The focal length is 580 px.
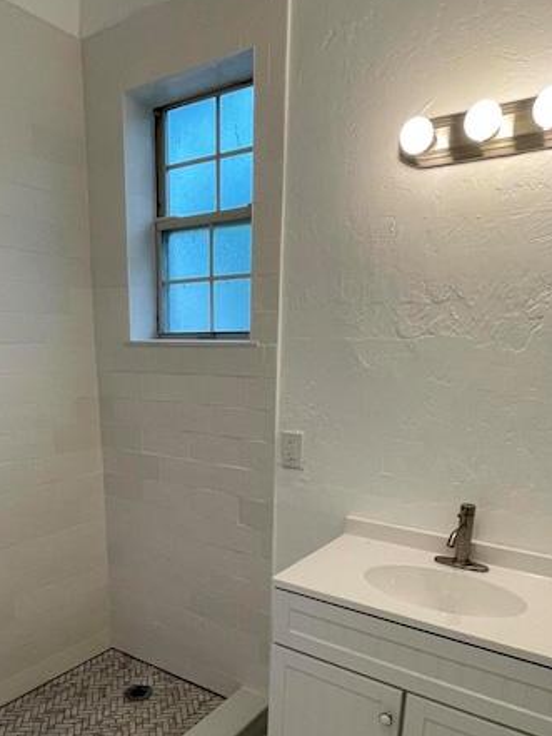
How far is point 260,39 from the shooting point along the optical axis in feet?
6.57

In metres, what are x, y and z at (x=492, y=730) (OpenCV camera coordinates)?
(0.46, 0.77, 1.14)

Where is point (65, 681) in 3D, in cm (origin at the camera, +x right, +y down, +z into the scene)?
(-89, 133, 216)

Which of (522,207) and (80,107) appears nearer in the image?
(522,207)

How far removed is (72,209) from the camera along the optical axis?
2.38 m

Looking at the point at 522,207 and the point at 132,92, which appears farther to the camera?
the point at 132,92

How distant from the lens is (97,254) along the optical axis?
242 centimetres

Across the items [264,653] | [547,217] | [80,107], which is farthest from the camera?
[80,107]

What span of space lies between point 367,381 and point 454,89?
746mm

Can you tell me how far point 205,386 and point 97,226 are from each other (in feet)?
2.68

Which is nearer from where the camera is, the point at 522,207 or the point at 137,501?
the point at 522,207

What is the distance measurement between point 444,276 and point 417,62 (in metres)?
0.54

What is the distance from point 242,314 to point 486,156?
92cm

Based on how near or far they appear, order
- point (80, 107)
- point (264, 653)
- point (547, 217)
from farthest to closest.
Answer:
1. point (80, 107)
2. point (264, 653)
3. point (547, 217)

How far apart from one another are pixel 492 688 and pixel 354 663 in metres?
0.31

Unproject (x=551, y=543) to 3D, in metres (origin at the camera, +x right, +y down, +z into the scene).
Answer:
(0.73, 0.48, 1.54)

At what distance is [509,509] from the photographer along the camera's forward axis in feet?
5.24

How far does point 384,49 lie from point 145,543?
1839mm

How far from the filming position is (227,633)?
2.12m

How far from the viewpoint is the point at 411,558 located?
1.64 meters

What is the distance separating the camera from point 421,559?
1630 millimetres

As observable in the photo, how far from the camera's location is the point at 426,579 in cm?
158

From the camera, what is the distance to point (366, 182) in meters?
1.82
